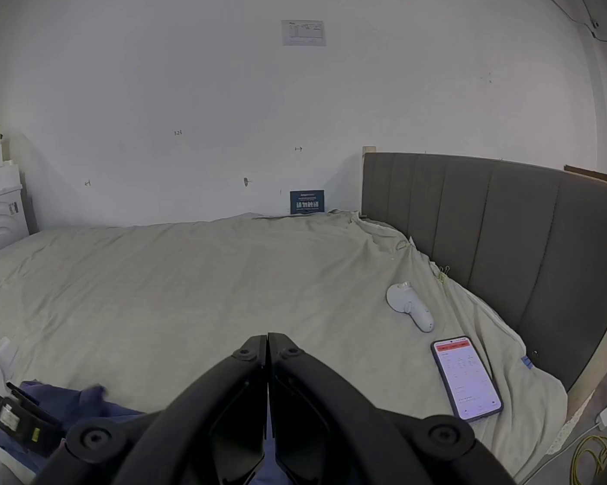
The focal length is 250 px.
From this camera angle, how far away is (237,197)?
120.1cm

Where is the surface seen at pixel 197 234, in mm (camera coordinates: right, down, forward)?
(-415, -28, 907)

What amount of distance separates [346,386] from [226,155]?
1.222 metres

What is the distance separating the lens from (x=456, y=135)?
4.059 ft

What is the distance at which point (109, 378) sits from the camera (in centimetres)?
27.0

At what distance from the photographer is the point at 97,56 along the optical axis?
2.546 feet

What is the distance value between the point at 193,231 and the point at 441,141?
142.2 cm

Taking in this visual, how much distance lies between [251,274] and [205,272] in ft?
0.418

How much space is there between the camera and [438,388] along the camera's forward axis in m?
0.292

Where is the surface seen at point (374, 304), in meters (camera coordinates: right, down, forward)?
(0.147, 0.126, 0.484)

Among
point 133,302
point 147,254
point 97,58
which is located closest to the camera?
point 133,302

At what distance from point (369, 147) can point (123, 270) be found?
3.812ft

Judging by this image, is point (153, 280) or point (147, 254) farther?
point (147, 254)

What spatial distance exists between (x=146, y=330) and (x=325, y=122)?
1153 millimetres

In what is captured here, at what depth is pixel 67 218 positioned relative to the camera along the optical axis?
1.067 m

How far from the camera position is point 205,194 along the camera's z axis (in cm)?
117.1

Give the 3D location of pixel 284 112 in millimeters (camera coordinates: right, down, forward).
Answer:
(-82, -636, 1094)

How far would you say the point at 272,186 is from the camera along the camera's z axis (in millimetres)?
1208

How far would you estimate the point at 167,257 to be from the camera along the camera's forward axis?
69.8cm

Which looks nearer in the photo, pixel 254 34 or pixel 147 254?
pixel 147 254

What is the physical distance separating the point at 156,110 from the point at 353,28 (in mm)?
1134

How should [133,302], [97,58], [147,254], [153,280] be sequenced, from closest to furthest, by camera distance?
[133,302]
[153,280]
[147,254]
[97,58]
